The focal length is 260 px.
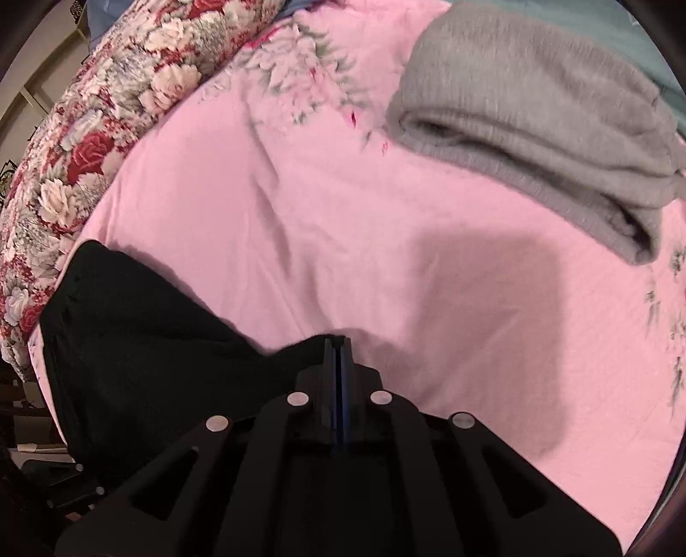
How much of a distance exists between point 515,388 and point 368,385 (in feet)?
0.305

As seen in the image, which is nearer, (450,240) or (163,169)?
(450,240)

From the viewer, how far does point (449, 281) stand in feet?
0.459

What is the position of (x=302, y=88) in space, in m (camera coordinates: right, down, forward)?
(-0.037, -0.191, 0.212)

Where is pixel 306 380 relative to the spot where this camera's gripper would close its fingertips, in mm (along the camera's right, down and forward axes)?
(-14, 2, -35)

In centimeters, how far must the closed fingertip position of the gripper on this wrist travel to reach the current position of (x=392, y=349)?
2.8

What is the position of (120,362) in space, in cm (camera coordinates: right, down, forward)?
(-14.4, 5.5, 12.3)

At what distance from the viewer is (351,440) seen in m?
0.067

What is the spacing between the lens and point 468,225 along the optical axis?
0.146m

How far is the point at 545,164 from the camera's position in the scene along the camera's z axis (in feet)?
0.360

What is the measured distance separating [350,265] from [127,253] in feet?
0.726

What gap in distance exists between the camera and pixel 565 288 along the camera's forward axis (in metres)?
0.122

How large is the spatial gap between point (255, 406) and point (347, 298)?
77 millimetres

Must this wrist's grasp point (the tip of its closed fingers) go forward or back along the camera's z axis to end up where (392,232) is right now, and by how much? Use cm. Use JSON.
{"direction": "forward", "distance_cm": 2.5}

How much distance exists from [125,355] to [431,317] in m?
0.193

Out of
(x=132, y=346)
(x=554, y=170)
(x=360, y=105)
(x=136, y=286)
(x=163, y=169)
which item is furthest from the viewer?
(x=163, y=169)

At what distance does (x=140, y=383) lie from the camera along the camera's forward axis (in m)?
0.118

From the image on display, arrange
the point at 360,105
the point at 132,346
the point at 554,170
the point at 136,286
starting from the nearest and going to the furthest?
the point at 554,170, the point at 132,346, the point at 136,286, the point at 360,105

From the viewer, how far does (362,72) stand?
200 mm

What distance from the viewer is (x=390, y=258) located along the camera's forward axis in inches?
5.90

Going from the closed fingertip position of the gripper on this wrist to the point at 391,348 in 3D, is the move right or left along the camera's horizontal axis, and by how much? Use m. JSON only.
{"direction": "right", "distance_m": 0.026}

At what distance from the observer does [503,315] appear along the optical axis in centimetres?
12.8

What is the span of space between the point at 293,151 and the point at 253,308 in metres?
0.124

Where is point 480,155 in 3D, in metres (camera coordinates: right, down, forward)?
(0.095, -0.084, 0.145)

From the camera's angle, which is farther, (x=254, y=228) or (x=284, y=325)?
(x=254, y=228)

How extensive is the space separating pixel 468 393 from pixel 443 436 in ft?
0.220

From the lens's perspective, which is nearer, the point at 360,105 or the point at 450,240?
the point at 450,240
